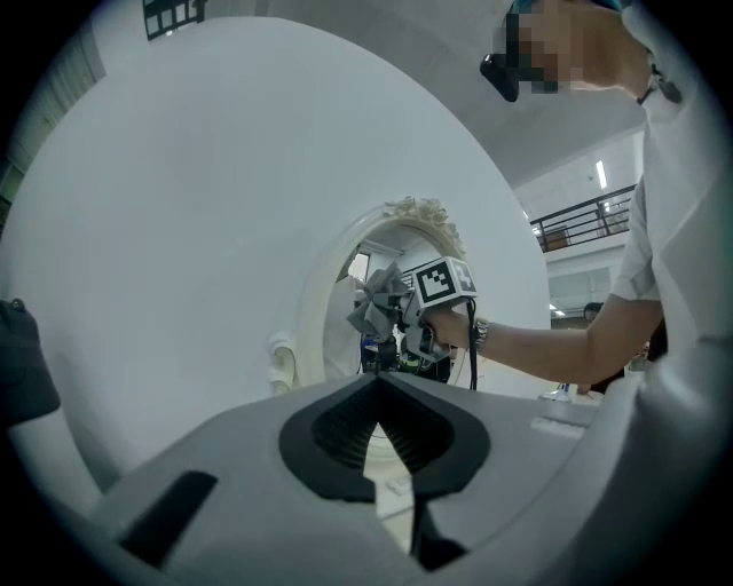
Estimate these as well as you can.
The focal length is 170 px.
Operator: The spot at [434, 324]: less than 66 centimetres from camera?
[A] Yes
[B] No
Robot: [A] Yes
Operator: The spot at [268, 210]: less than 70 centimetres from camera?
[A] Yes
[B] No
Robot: [A] Yes
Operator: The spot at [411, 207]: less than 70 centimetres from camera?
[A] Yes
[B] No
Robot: [A] Yes
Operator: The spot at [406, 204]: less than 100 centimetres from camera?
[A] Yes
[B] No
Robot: [A] Yes
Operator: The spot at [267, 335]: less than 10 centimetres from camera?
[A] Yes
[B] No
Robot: [B] No
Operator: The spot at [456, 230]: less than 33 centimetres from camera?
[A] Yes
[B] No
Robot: [B] No
